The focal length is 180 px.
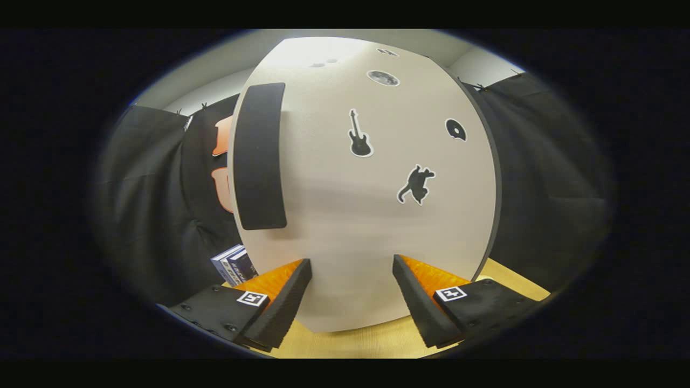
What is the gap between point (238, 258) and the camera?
0.40 metres

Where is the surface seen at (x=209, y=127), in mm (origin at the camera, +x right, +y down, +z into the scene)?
(-826, -500, 705)

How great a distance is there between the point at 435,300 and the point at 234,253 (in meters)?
0.56

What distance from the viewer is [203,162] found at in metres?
0.69

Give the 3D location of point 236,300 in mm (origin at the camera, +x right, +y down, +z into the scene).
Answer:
(-59, 60, 63)

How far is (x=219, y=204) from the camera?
717 mm

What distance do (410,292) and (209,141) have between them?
43.69 inches

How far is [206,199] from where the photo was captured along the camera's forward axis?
71.0 centimetres

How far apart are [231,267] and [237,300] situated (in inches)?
17.42

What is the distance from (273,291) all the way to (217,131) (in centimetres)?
105.7

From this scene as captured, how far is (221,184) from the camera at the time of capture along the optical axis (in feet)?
2.29

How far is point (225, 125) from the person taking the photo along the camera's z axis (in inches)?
28.08

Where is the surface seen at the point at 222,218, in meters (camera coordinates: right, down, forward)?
(-0.643, 0.101, 0.727)

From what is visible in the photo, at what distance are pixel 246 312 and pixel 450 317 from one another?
0.313 ft

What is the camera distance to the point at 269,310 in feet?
0.22

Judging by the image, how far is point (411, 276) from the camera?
0.11 meters

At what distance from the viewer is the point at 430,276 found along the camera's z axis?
0.345 feet
